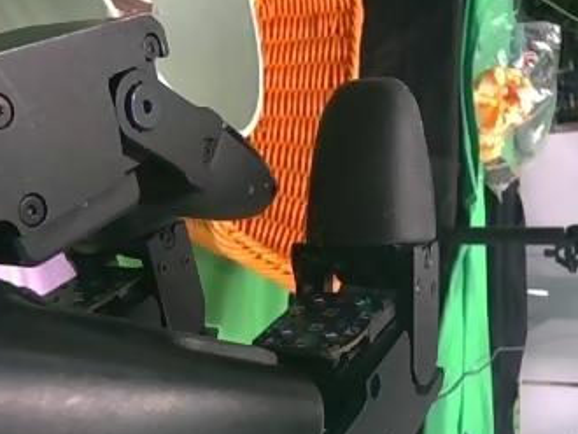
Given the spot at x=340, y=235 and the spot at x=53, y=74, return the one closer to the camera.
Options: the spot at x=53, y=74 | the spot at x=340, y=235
the spot at x=53, y=74
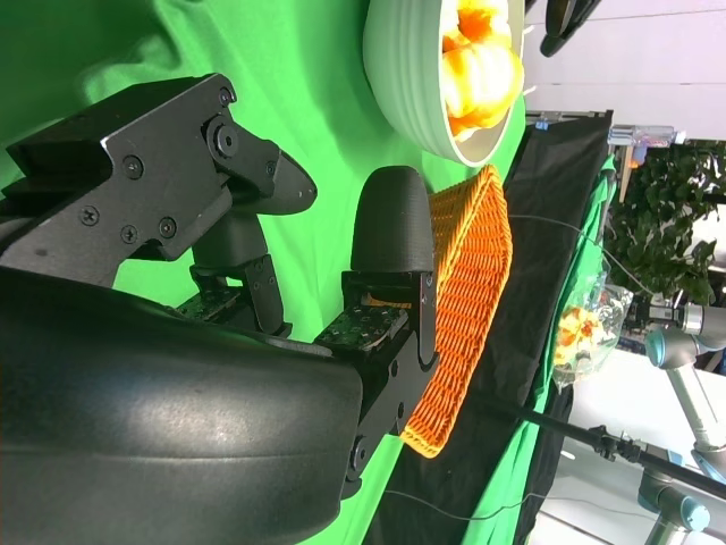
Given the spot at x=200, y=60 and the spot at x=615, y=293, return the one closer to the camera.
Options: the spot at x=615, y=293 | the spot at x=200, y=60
the spot at x=200, y=60
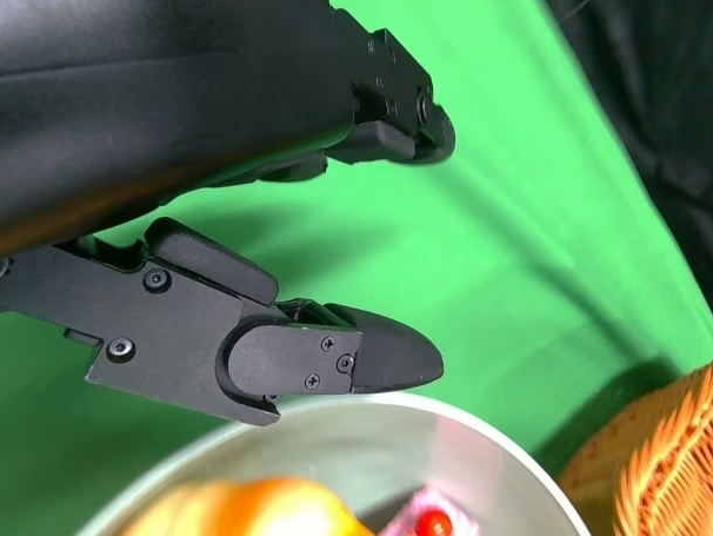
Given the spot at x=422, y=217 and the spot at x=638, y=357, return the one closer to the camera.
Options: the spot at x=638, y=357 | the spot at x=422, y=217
the spot at x=422, y=217
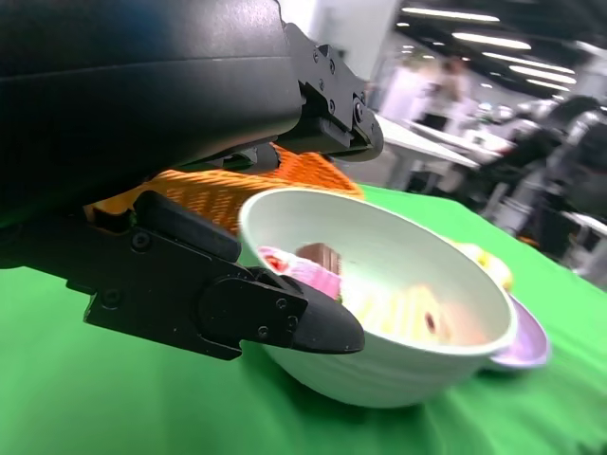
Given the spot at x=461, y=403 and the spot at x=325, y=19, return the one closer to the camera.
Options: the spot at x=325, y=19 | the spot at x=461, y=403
the spot at x=461, y=403
